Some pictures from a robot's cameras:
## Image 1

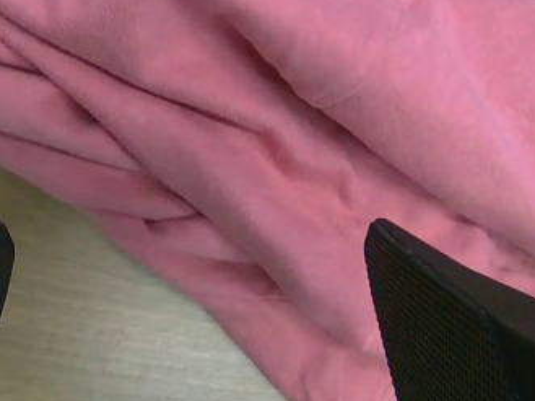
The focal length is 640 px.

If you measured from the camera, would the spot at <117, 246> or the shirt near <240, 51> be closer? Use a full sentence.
Of the spot at <117, 246> and the shirt near <240, 51>, the lower depth value goes to the shirt near <240, 51>.
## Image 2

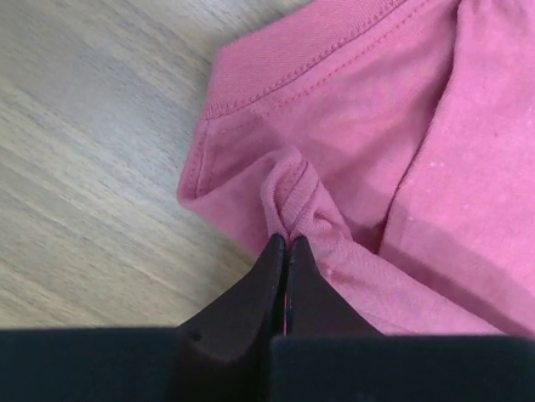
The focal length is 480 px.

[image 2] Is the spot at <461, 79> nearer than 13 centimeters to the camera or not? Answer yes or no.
No
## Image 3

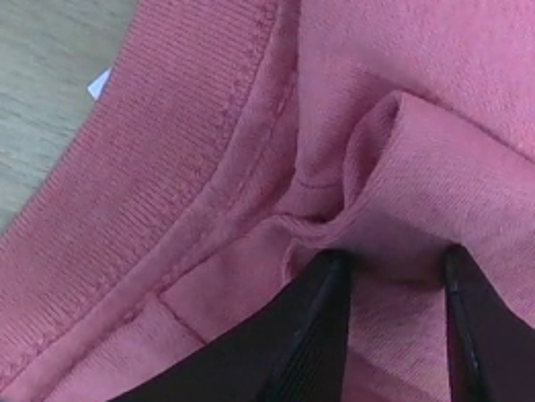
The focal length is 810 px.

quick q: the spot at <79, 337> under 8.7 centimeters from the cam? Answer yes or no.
No
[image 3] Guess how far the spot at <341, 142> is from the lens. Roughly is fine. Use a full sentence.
The camera is separated from the spot at <341, 142> by 14 centimeters.
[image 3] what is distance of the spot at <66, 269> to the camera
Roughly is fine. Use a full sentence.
The spot at <66, 269> has a depth from the camera of 16 centimeters.
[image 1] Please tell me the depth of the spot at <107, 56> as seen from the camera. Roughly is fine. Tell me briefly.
The spot at <107, 56> sits 16 centimeters from the camera.
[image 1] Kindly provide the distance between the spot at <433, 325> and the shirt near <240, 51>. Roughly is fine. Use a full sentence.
As the crow flies, the spot at <433, 325> to the shirt near <240, 51> is 9 centimeters.
